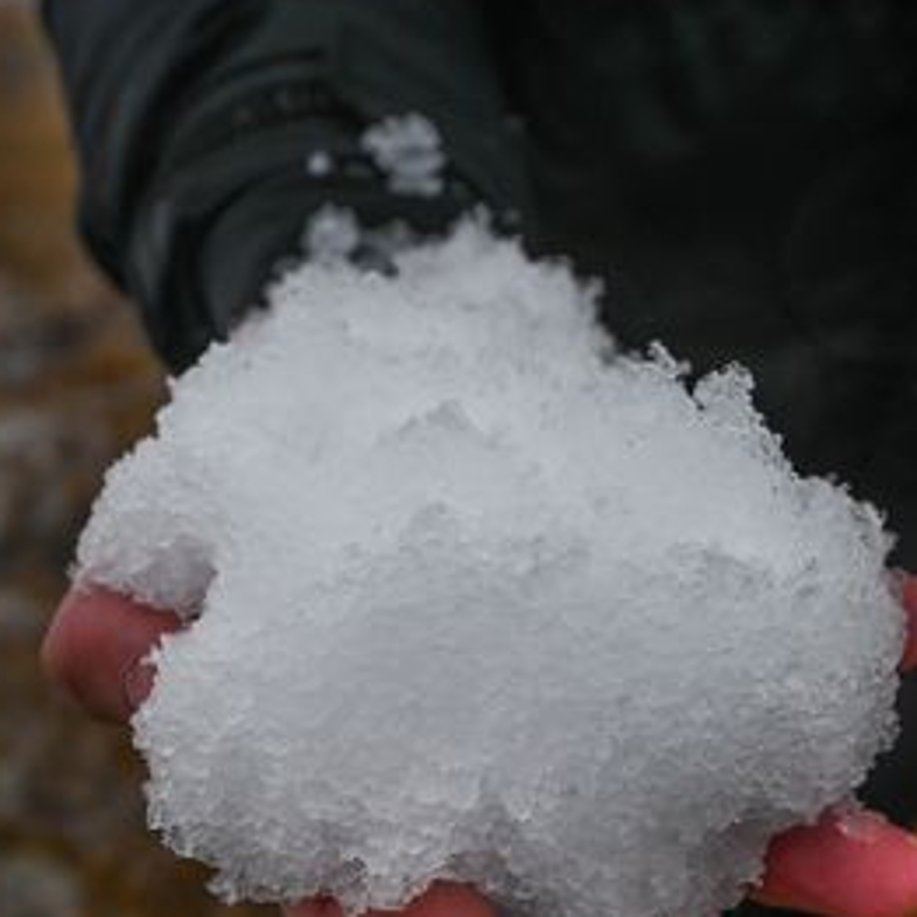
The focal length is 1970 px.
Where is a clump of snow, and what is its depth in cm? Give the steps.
Pixel: (491, 610)
Opposite edges: (113, 470), (876, 750)
Span in the image = √((876 − 113)² + (750 − 470)²) = 813 px
Real span ≈ 13.0 cm
Distance = focal length × real span / span in the image = 1970 × 13.0 / 813 = 31.5 cm
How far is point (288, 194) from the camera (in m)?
0.367
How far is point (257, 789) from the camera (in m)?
0.310
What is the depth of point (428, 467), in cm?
31.9
